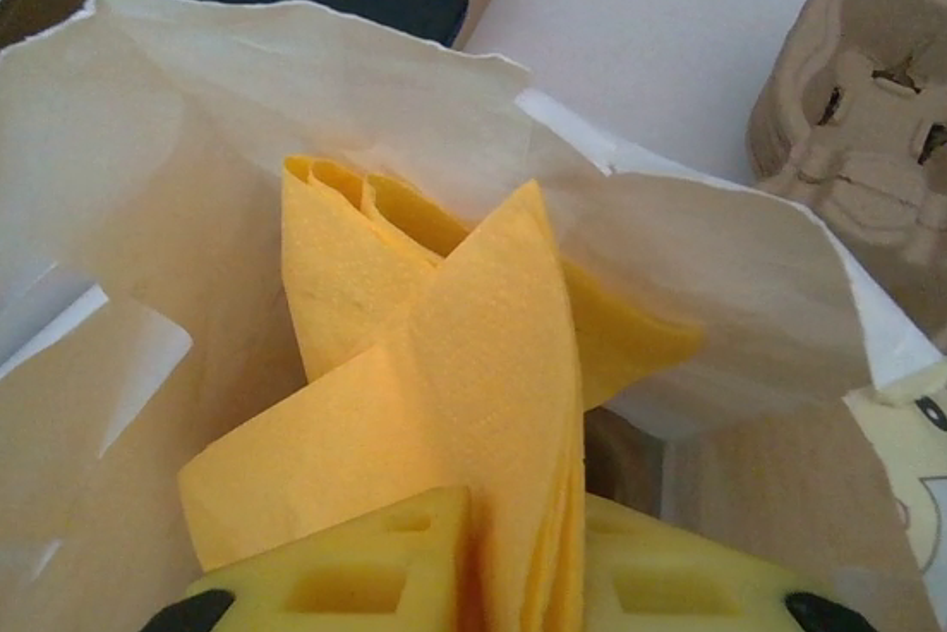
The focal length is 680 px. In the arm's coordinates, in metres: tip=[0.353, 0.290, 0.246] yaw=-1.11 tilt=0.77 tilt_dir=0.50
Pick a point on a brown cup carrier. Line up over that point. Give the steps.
Brown cup carrier: at (903, 121)
Where the gripper would land: (510, 521)
Gap right in the picture ≈ 0.174 m
Gap up in the picture ≈ 0.166 m
Picture right, in the arm's axes = (cos(yaw), sin(yaw)) = (cos(-1.11), sin(-1.11)) = (0.445, -0.896)
Picture up, in the arm's axes = (-sin(yaw), cos(yaw)) = (0.896, 0.445)
Move = gap right · picture right + gap up · picture up = 0.174 · (0.445, -0.896) + 0.166 · (0.896, 0.445) = (0.226, -0.082) m
Target = tip + move = (0.353, 0.290) + (0.226, -0.082) = (0.579, 0.208) m
Length of the move = √(0.226² + (-0.082)²) = 0.240 m
Lined up to begin with (within 0.02 m)? 0.240 ≥ 0.02, so no
